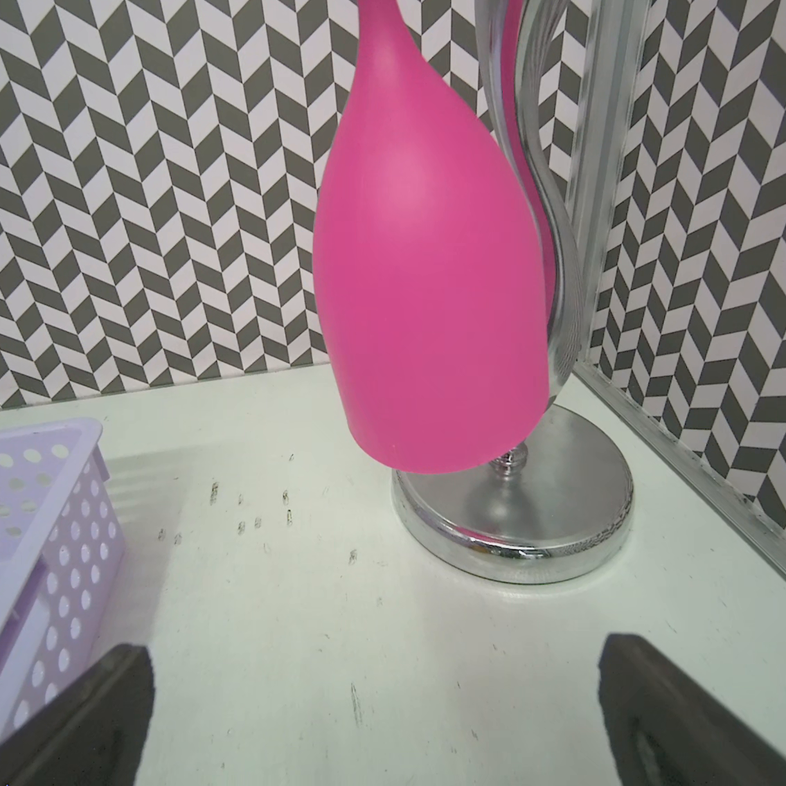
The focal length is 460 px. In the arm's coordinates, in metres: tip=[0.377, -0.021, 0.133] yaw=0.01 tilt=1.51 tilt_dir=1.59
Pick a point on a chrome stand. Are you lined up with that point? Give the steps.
Chrome stand: pixel (510, 530)
Where the gripper would land if lowered vertically: below the picture
Offset right in the picture ≈ 0.081 m
Offset up in the picture ≈ 0.131 m
Picture right, in the arm's axes = (cos(yaw), sin(yaw)) = (cos(0.01), sin(0.01)) = (1.000, 0.010)
Picture up, in the arm's axes = (-sin(yaw), cos(yaw)) = (-0.010, 1.000)
Move = offset right · picture right + offset up · picture up = 0.081 · (1.000, 0.010) + 0.131 · (-0.010, 1.000) = (0.080, 0.132) m
Target = tip + move = (0.377, -0.021) + (0.080, 0.132) = (0.457, 0.111) m
Distance to move = √(0.080² + 0.132²) = 0.154 m
Lined up (within 0.02 m)? 0.154 ≥ 0.02, so no
